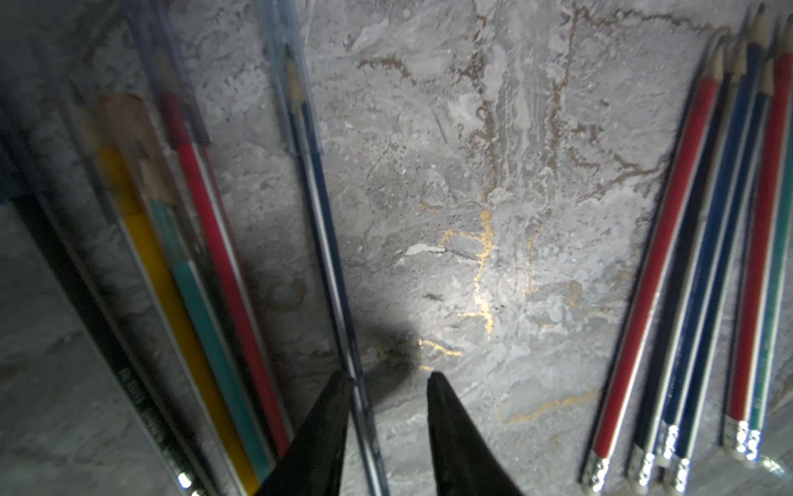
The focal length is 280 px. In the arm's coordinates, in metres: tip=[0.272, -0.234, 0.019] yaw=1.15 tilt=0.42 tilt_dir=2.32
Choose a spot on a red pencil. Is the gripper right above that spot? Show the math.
Red pencil: at (698, 121)
Spot straight below the gripper: (386, 374)
Offset right in the image ≈ 0.123 m
Offset up in the image ≈ 0.090 m
Image right, in the arm's axes = (cos(yaw), sin(yaw)) = (cos(1.15), sin(1.15)) = (0.408, 0.913)
Image up, in the arm's axes = (-sin(yaw), cos(yaw)) = (-0.913, 0.408)
Move = offset right * image right + offset up * image up = 0.123 * (0.408, 0.913) + 0.090 * (-0.913, 0.408) = (-0.032, 0.149) m
Target = tip + move = (0.272, -0.234) + (-0.032, 0.149) = (0.240, -0.085) m
Length of the move = sqrt((-0.032)^2 + 0.149^2) = 0.152 m
Lined up (within 0.02 m)? 0.152 >= 0.02, so no
